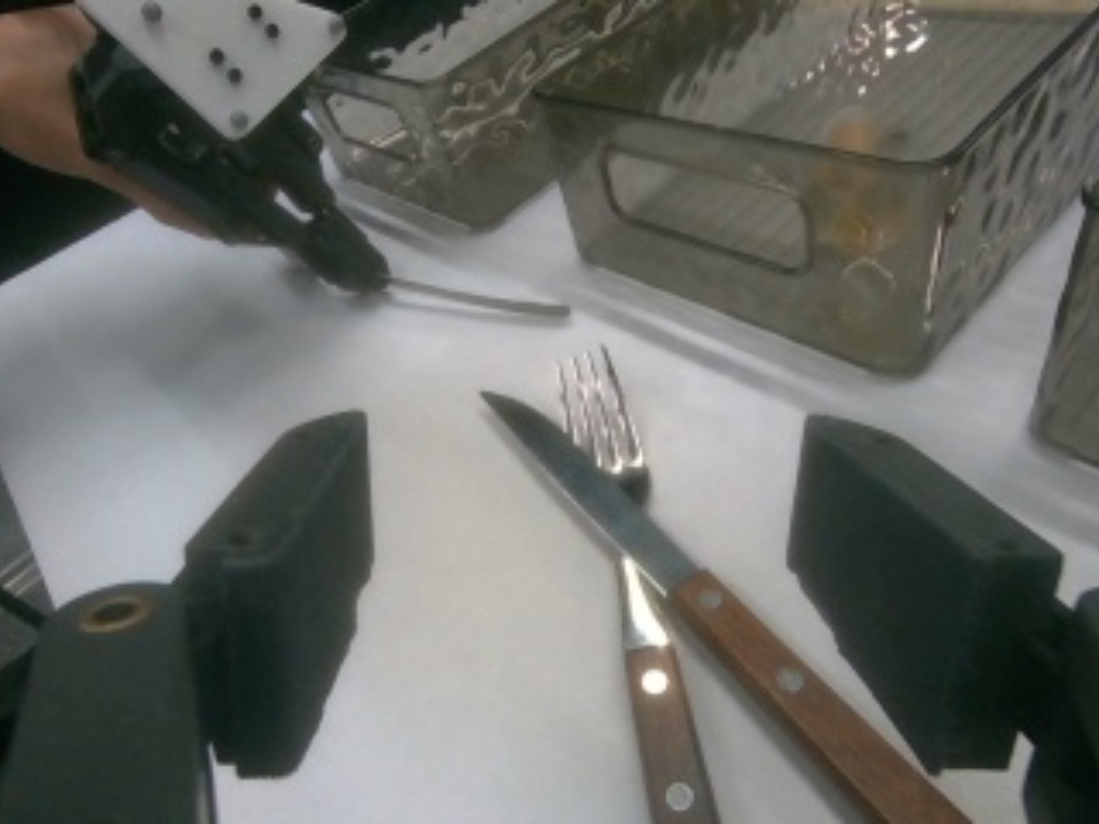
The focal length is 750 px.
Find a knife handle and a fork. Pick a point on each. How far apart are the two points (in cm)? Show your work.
Knife handle: pixel (891, 791), depth ≈ 15.1 cm
Fork: pixel (599, 420), depth ≈ 25.9 cm
Difference in the image plane ≈ 8.8 cm
Depth difference = 25.9 − 15.1 = 10.8 cm
Straight-line distance = √(difference in the image plane² + depth difference²) = √(8.8² + 10.8²) = 13.9 cm
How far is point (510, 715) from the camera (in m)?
0.195
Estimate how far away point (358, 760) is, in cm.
19.8
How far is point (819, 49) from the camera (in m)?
0.385
